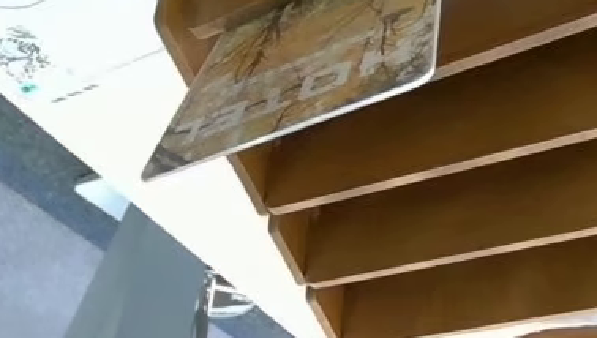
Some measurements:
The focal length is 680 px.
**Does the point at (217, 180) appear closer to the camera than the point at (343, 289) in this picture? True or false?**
false

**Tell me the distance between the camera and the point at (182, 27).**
The point at (182, 27) sits about 16.3 centimetres away.

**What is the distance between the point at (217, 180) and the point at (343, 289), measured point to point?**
Just about 12.6 centimetres.

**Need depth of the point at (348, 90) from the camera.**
10.2 centimetres, roughly.

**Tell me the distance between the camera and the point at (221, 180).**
Its depth is about 32.4 centimetres.

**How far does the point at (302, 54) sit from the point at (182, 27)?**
approx 5.1 centimetres

